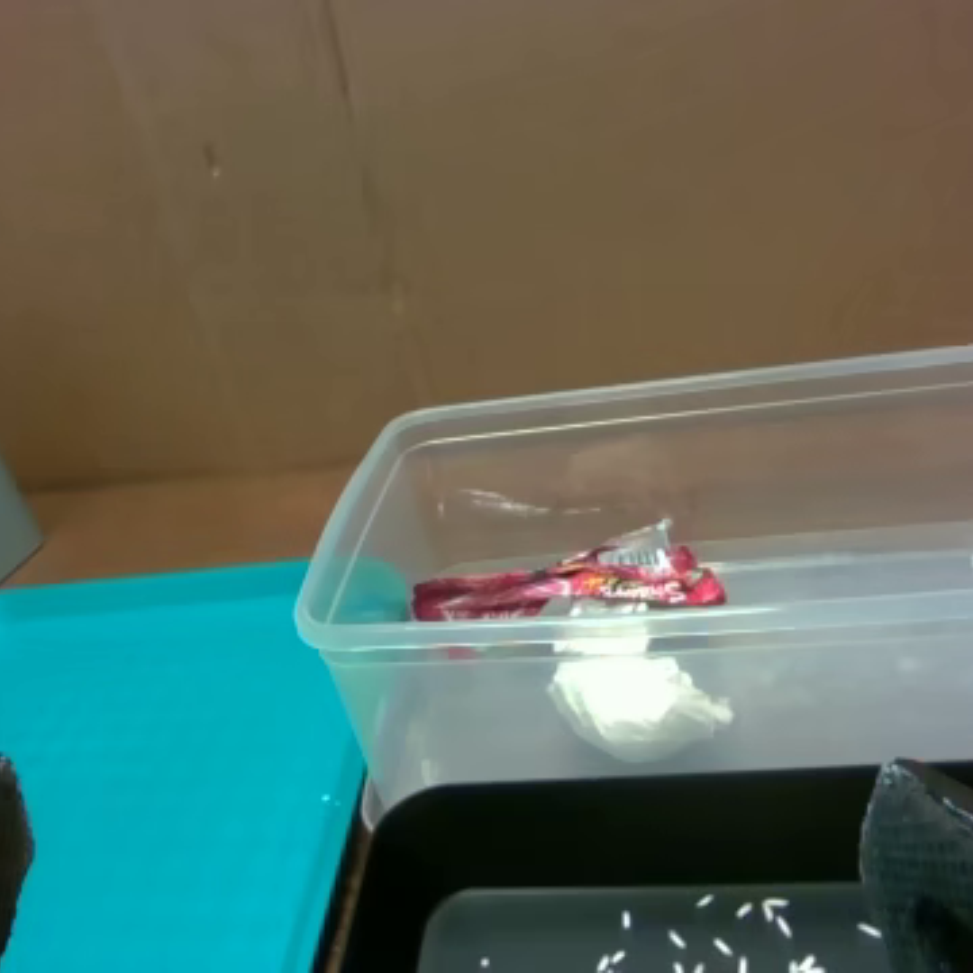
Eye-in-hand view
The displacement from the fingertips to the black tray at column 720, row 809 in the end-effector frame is 8.7 cm to the right, 13.8 cm down and 13.8 cm forward.
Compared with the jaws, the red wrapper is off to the right.
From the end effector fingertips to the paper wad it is 18.6 cm.
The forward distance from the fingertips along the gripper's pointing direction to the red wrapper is 26.1 cm.
